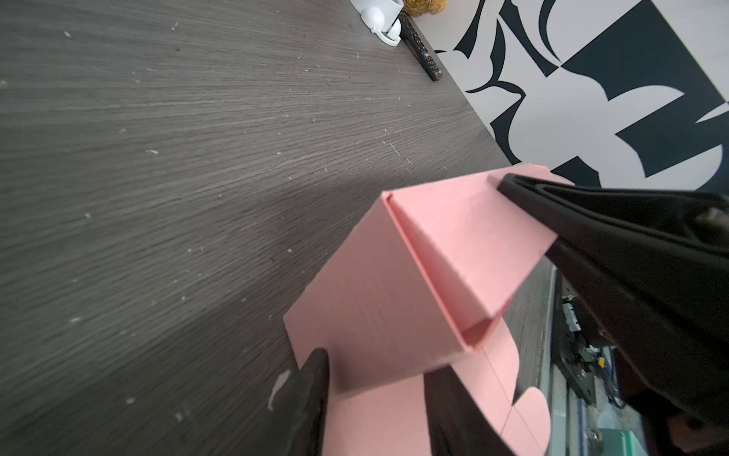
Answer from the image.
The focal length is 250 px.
Tell me how far the end effector's fingertips are from the pink paper box near (379, 292). Give it in millimetres.

34 mm

